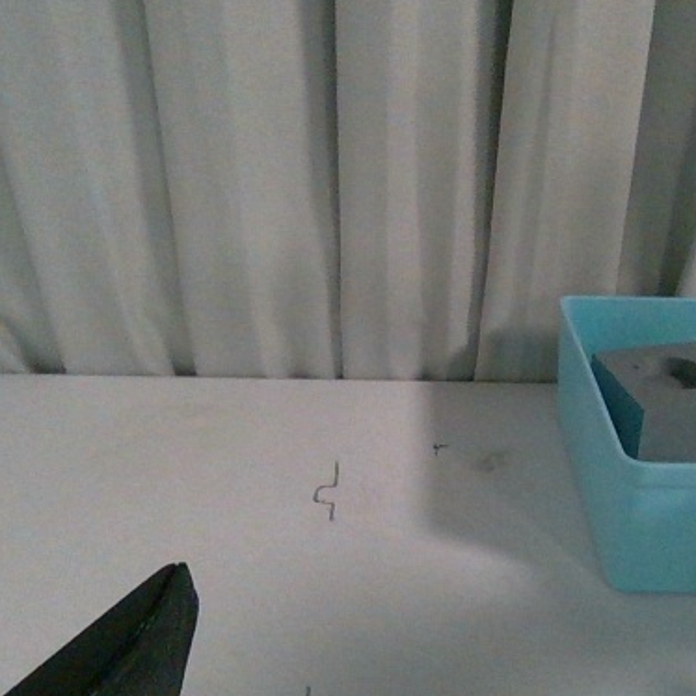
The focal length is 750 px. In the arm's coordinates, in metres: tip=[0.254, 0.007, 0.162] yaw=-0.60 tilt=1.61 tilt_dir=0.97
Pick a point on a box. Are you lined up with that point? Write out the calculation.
Box: at (678, 525)
Going straight down, the gripper lands: below the image
Error right in the image ≈ 0.149 m
Error up in the image ≈ 0.263 m
Image right, in the arm's axes = (cos(yaw), sin(yaw)) = (cos(-0.60), sin(-0.60)) = (0.825, -0.565)
Image up, in the arm's axes = (-sin(yaw), cos(yaw)) = (0.565, 0.825)
Move = error right × image right + error up × image up = 0.149 × (0.825, -0.565) + 0.263 × (0.565, 0.825) = (0.272, 0.133) m
New position = tip + move = (0.254, 0.007) + (0.272, 0.133) = (0.526, 0.140) m
Distance to move = √(0.272² + 0.133²) = 0.303 m
Lined up (within 0.02 m)? 0.303 ≥ 0.02, so no
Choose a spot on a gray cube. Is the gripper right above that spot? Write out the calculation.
Gray cube: at (682, 404)
Going straight down, the gripper lands: below the image
Error right in the image ≈ 0.172 m
Error up in the image ≈ 0.352 m
Image right, in the arm's axes = (cos(yaw), sin(yaw)) = (cos(-0.60), sin(-0.60)) = (0.825, -0.565)
Image up, in the arm's axes = (-sin(yaw), cos(yaw)) = (0.565, 0.825)
Move = error right × image right + error up × image up = 0.172 × (0.825, -0.565) + 0.352 × (0.565, 0.825) = (0.341, 0.193) m
New position = tip + move = (0.254, 0.007) + (0.341, 0.193) = (0.595, 0.200) m
Distance to move = √(0.341² + 0.193²) = 0.392 m
Lined up (within 0.02 m)? 0.392 ≥ 0.02, so no
